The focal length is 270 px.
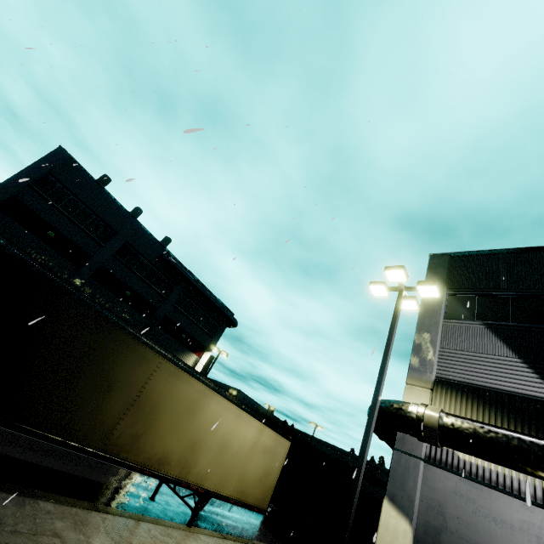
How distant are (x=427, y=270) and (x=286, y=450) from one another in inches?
443

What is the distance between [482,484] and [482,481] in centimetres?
16

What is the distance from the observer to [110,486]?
9016 millimetres

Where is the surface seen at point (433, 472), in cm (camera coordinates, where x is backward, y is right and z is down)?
(-922, 549, 678)

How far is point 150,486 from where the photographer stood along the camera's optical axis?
11117 mm

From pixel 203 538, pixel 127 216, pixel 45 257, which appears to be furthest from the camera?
pixel 127 216

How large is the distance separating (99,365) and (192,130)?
6684 mm

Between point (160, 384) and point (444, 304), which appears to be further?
point (444, 304)

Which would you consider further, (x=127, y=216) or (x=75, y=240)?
(x=127, y=216)

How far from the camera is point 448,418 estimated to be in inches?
344

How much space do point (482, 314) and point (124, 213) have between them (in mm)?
29273

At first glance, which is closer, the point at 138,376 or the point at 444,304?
the point at 138,376

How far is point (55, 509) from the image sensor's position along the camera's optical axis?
5.72 metres

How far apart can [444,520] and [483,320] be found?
7539mm

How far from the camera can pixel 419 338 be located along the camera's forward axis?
1230cm

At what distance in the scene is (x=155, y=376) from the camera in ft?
25.1

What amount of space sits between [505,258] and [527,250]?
869 millimetres

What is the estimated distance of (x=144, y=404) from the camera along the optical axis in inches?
292

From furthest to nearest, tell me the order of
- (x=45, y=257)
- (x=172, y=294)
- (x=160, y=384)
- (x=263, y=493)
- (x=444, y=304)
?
1. (x=172, y=294)
2. (x=45, y=257)
3. (x=444, y=304)
4. (x=263, y=493)
5. (x=160, y=384)

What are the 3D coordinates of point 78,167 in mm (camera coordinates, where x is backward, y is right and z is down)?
(-24328, -17296, -9313)

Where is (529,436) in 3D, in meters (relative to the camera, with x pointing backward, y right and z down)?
(-7.64, 7.25, 4.62)

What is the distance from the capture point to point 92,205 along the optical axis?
25.0 meters

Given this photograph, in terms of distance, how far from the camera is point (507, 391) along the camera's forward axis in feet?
31.6
